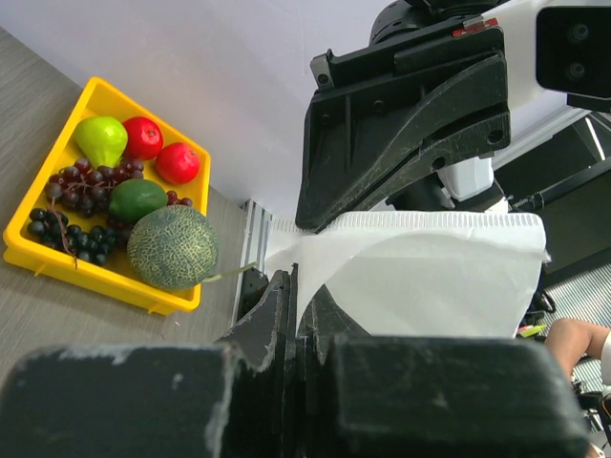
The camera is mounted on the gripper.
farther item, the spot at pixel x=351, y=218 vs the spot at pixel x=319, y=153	the spot at pixel x=319, y=153
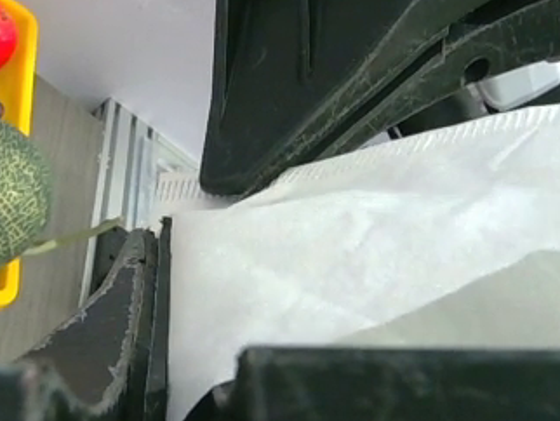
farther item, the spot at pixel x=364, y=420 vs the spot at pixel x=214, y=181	the spot at pixel x=214, y=181
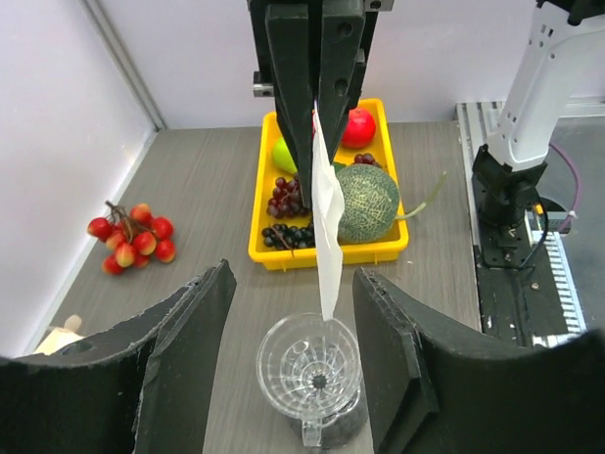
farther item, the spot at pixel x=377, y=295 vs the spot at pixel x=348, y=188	the spot at pixel x=348, y=188
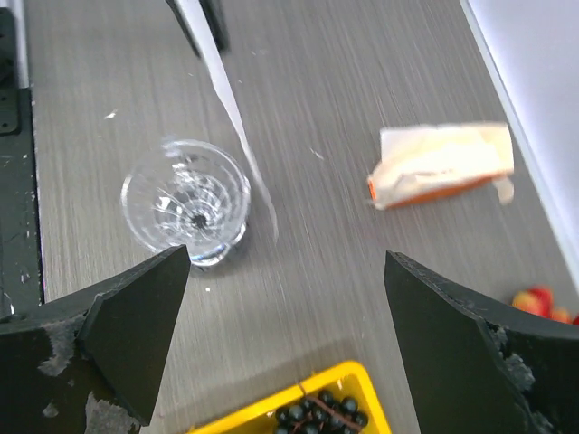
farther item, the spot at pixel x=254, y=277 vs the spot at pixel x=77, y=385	the spot at pixel x=254, y=277
